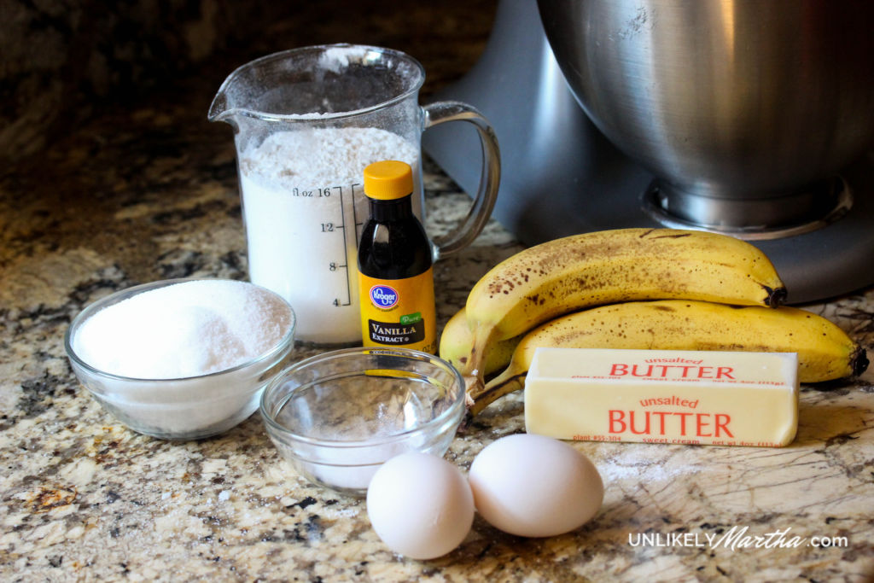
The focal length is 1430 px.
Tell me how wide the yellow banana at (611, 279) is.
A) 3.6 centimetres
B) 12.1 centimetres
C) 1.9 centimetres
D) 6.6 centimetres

A

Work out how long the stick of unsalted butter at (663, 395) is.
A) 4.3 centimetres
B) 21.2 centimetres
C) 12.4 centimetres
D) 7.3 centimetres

C

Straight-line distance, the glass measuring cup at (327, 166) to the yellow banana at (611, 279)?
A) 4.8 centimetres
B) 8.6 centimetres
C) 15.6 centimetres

C

